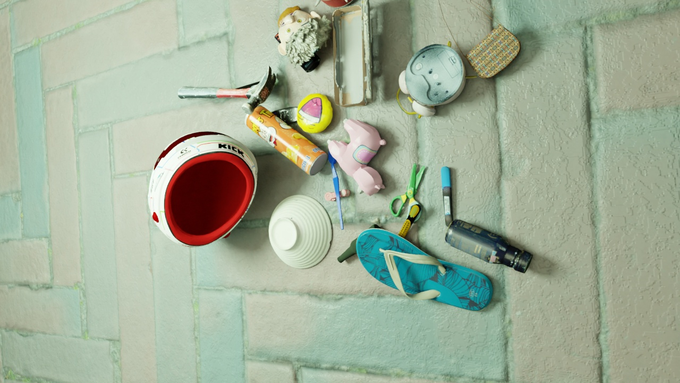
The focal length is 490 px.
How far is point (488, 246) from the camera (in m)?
0.904
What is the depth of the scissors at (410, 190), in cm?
102.2
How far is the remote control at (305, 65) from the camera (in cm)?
114.9
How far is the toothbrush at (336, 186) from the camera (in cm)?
108.8
